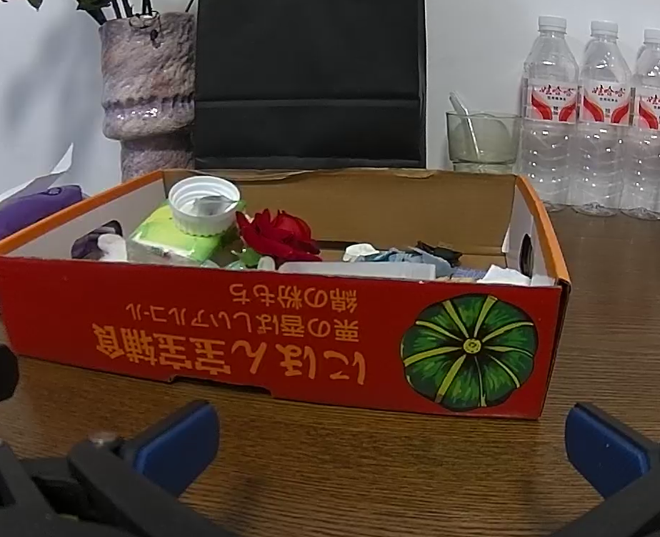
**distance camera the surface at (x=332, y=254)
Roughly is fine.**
Approximately 18 in.

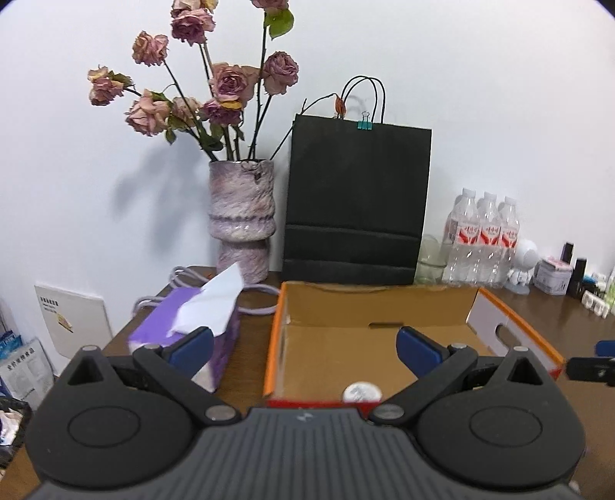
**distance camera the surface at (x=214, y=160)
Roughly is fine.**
Approximately 19 in.

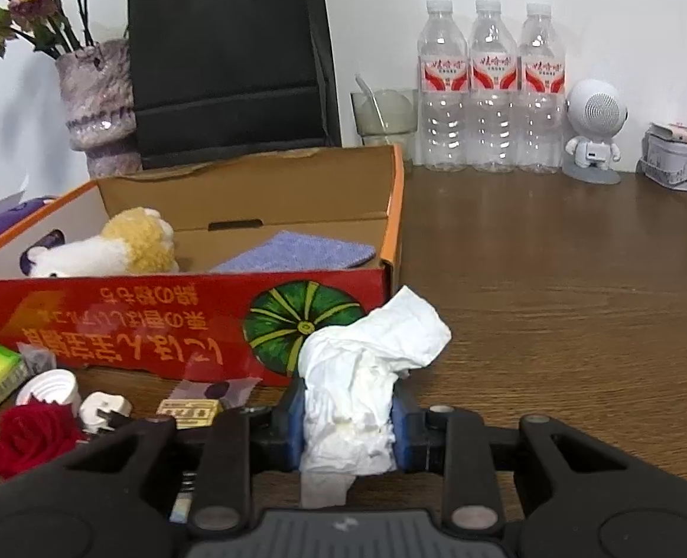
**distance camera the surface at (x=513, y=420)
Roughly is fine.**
Approximately 7 in.

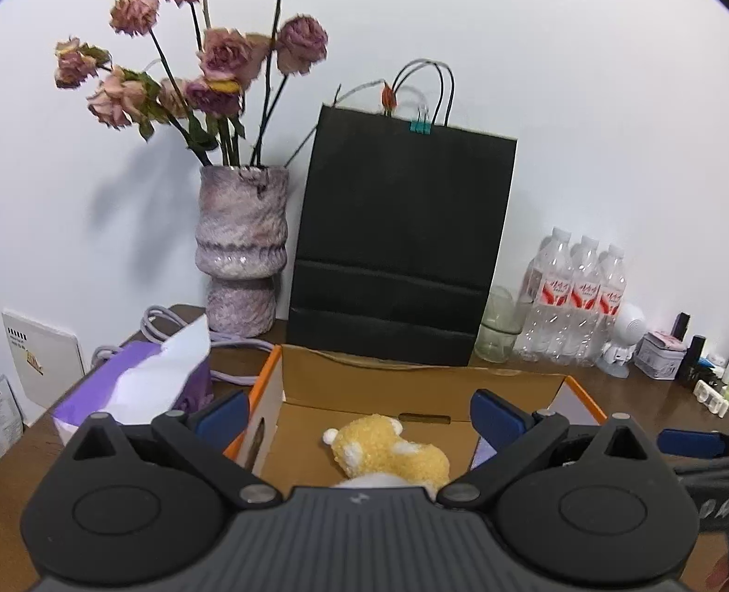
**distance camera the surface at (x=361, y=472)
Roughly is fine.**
Approximately 9 in.

